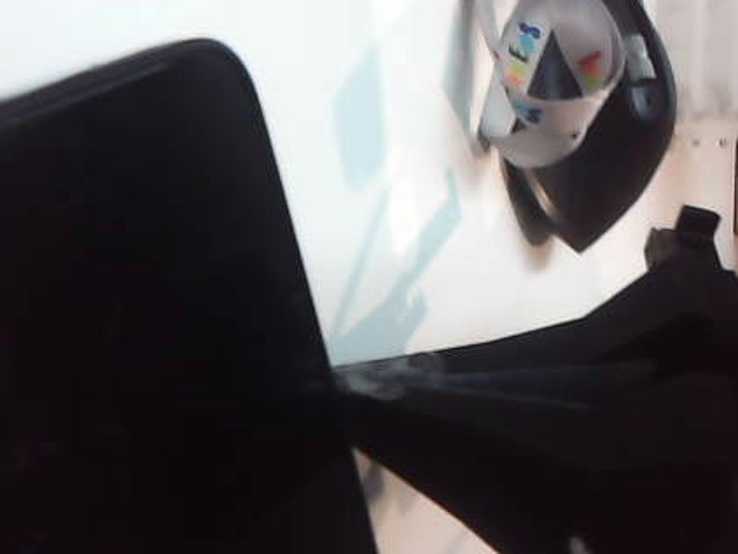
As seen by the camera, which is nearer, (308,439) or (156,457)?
(156,457)

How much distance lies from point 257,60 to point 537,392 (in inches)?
3.39

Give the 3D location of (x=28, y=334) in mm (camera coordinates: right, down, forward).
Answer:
(-43, 7, 98)

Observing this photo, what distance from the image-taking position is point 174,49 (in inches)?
4.73

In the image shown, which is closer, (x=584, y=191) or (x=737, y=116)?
(x=584, y=191)

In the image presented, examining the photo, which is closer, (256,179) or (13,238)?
(13,238)

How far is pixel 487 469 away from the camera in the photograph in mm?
154

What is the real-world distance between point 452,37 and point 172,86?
13.6 cm

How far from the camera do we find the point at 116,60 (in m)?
0.115

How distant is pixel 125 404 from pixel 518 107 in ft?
0.553

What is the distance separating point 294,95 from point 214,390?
6.9 cm

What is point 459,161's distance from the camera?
245 mm

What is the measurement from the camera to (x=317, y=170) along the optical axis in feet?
0.575

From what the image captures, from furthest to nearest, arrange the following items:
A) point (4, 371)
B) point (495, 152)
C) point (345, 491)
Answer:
point (495, 152)
point (345, 491)
point (4, 371)

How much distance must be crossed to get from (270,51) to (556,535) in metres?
0.110

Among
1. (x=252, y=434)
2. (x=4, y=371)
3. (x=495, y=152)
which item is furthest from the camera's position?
(x=495, y=152)

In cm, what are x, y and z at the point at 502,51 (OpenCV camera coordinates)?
(4.1, -7.0, 24.8)

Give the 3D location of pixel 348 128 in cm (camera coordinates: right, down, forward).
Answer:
(-0.5, -3.5, 18.6)

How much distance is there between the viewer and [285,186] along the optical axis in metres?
0.165

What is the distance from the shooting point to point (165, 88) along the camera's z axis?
118mm

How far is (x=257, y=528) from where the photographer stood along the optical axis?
14.1 centimetres

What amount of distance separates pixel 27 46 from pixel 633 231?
0.420 meters

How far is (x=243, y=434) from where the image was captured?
0.448 ft
